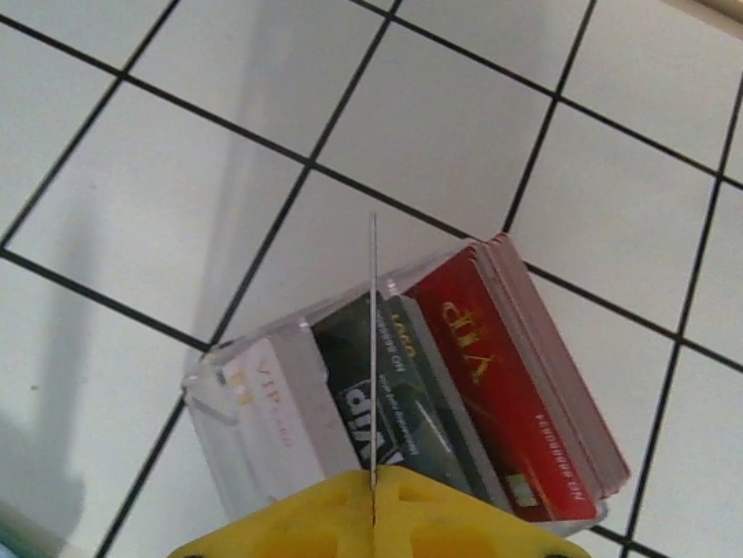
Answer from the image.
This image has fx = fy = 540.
Which way along the image's horizontal axis does the dark red card seen at (513, 377) need to go to meet the thin credit card seen at (348, 354)? Reply with left or right.

left

Would the fingertips end up beyond the thin credit card seen at (348, 354) if the gripper moved forward exactly 200 mm?

yes

